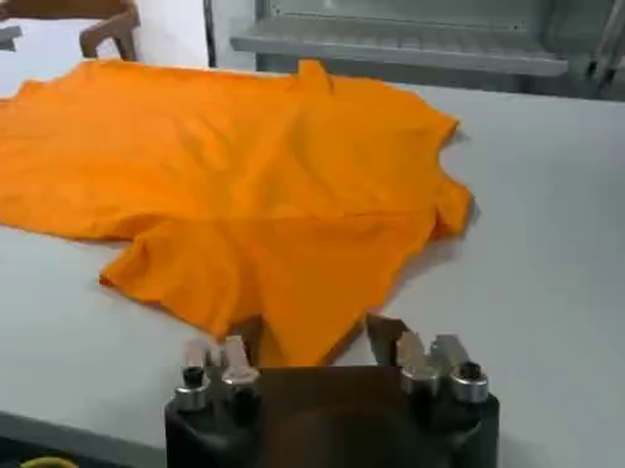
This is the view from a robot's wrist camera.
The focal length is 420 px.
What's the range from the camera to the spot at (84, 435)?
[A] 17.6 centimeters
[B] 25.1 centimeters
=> A
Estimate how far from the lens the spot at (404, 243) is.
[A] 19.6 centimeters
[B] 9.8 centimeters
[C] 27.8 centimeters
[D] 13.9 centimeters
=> C
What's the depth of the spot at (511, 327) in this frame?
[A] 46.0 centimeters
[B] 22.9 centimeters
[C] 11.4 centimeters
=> B
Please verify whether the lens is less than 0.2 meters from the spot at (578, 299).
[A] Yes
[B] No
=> B
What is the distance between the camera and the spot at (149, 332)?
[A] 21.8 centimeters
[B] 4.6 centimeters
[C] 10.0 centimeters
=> A
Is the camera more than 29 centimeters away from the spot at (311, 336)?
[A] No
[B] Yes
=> A
